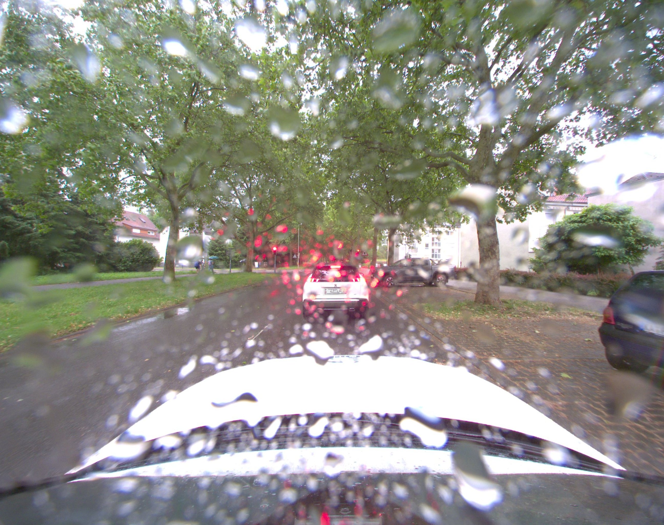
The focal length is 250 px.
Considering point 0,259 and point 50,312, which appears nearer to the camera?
point 50,312

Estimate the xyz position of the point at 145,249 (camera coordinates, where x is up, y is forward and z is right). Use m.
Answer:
(1.32, 29.79, -22.92)

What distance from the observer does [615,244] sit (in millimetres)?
12150

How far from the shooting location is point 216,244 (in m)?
48.8

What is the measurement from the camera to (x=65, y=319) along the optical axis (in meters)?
5.74

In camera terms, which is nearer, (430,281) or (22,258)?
(430,281)

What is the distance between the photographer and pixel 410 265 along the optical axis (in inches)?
605

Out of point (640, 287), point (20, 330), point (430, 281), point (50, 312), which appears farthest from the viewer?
point (430, 281)

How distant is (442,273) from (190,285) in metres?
14.7

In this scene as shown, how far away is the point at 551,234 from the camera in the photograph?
14.6 metres

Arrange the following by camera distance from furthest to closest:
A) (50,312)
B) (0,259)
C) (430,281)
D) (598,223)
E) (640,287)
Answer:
(0,259) → (430,281) → (598,223) → (50,312) → (640,287)

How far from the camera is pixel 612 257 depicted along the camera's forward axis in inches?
479

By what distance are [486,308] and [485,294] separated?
49cm

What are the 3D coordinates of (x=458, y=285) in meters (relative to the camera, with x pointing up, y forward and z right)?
(-1.50, 15.62, 7.65)

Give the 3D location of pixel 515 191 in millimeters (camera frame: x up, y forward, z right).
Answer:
(2912, 10576, 7613)

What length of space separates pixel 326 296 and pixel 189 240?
53745mm

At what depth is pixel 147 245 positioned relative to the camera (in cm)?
3034

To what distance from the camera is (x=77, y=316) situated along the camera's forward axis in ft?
19.8

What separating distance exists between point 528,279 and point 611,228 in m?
4.16

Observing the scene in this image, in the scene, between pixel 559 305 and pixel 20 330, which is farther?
pixel 559 305

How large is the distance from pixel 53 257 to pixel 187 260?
94.9 feet

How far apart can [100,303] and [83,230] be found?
23.8 m

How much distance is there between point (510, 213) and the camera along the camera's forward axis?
10.0 metres
